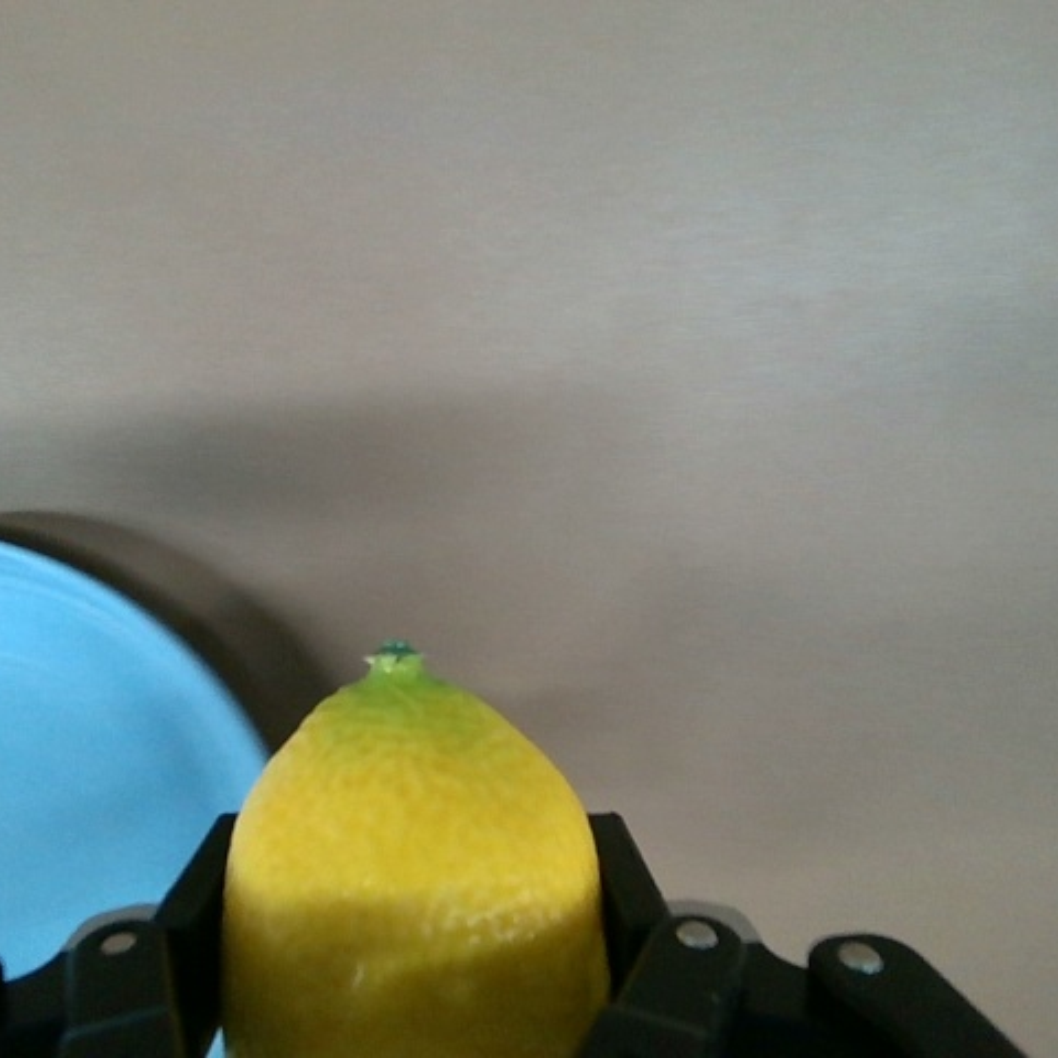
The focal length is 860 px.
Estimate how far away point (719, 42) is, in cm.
20.7
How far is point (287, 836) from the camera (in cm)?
11.9
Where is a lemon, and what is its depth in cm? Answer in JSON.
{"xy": [413, 891], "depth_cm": 10.9}
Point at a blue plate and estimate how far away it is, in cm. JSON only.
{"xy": [5, 754], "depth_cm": 24.4}
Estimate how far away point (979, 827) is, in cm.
24.1
